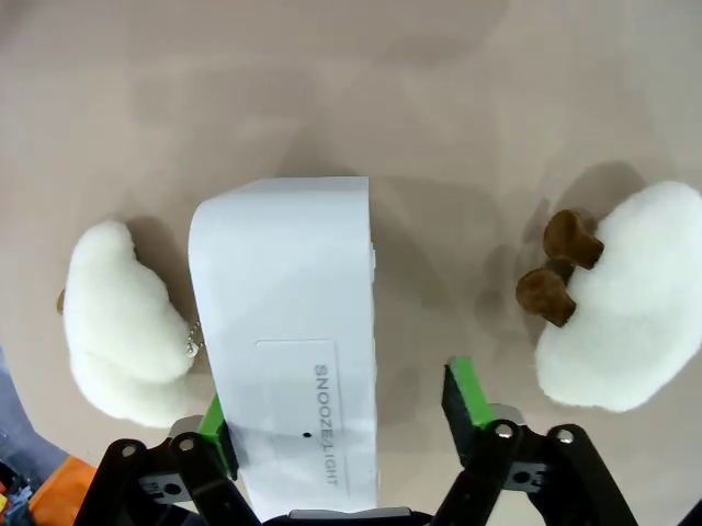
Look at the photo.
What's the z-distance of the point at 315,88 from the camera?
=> 145 millimetres.
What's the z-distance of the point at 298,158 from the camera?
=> 155 millimetres.
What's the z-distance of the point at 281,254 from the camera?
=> 94 millimetres.
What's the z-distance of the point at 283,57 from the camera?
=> 142 millimetres.
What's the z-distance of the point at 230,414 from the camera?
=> 111 millimetres.
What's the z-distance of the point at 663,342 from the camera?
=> 117 millimetres.
